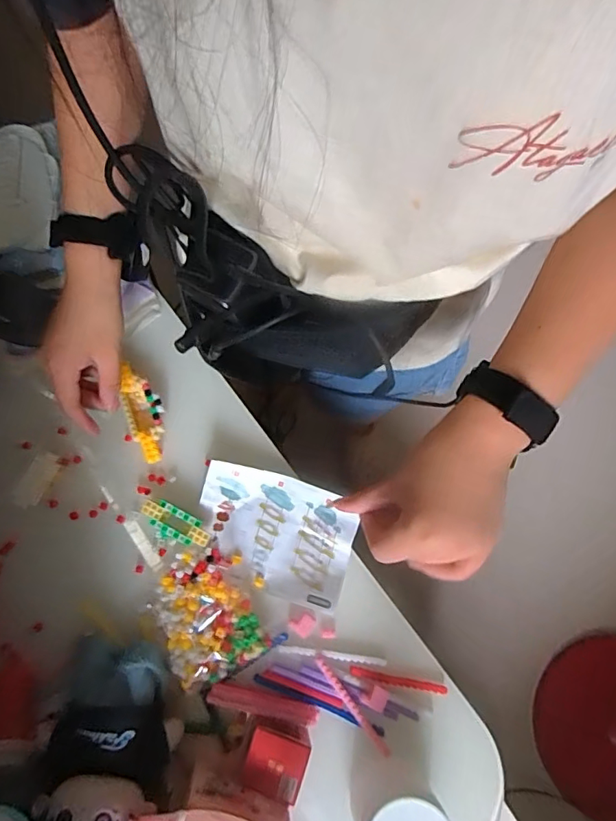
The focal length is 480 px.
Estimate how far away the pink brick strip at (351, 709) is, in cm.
46.9
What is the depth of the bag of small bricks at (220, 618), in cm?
47.5
